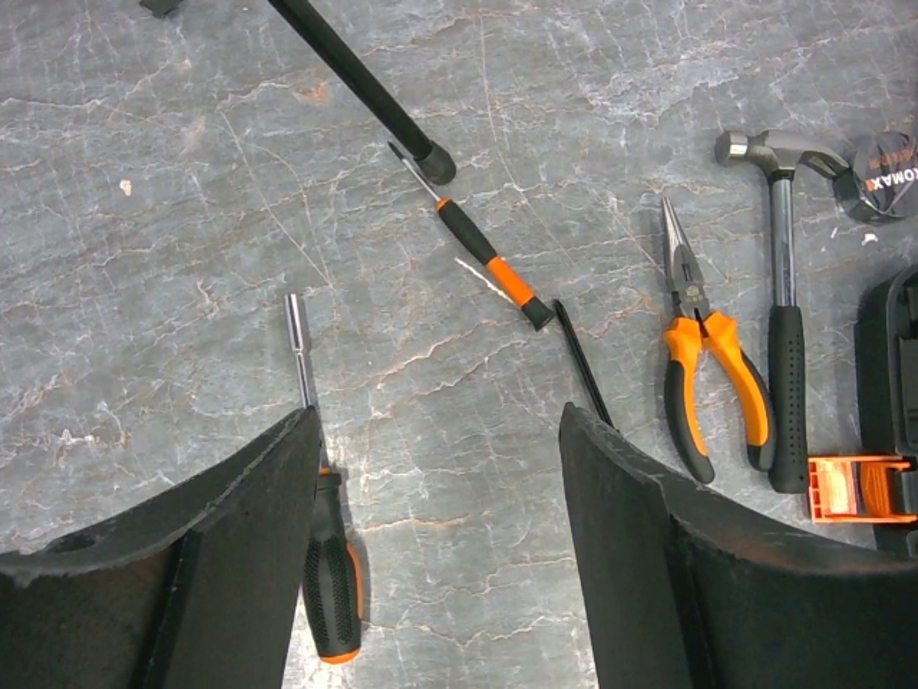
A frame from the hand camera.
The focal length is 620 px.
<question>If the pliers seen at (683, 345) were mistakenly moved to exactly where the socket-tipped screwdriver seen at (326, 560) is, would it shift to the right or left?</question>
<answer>Left.</answer>
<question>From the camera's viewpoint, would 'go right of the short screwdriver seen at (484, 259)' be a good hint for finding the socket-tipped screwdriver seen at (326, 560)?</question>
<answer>No.</answer>
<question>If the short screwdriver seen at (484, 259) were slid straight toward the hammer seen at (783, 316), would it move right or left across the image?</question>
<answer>Right.</answer>
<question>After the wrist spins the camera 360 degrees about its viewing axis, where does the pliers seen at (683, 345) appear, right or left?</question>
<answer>Right.</answer>
